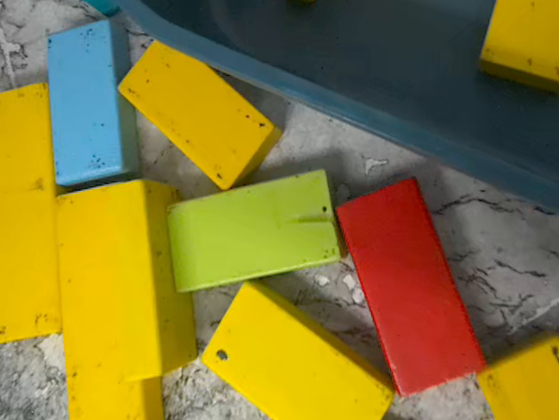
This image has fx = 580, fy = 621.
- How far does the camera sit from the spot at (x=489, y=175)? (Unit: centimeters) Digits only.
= 13.8
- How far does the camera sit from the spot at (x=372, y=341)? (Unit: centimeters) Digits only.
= 20.8
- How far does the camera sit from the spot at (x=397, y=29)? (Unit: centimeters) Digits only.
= 20.9
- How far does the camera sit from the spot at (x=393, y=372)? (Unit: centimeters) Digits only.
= 19.2
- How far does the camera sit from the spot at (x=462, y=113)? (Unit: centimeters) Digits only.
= 20.1
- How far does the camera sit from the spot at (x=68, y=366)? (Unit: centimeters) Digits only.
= 22.0
